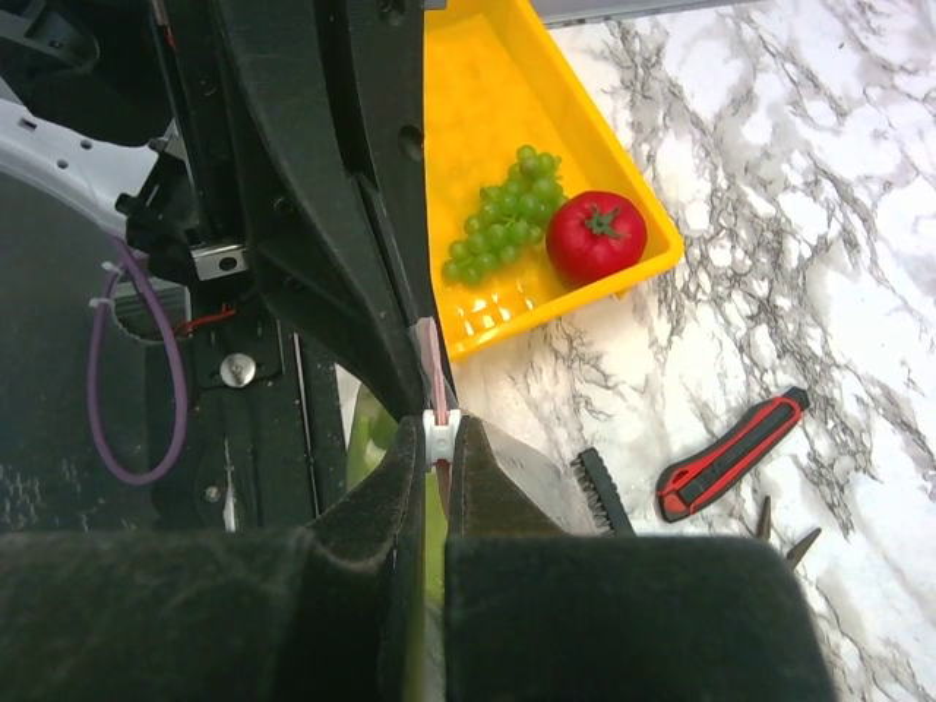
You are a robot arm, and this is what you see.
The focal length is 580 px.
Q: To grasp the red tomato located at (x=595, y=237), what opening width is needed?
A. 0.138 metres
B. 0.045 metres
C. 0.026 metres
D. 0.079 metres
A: D.
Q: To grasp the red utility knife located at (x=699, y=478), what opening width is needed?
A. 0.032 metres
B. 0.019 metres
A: A.
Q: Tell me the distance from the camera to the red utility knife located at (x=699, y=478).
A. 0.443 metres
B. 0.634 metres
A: A.
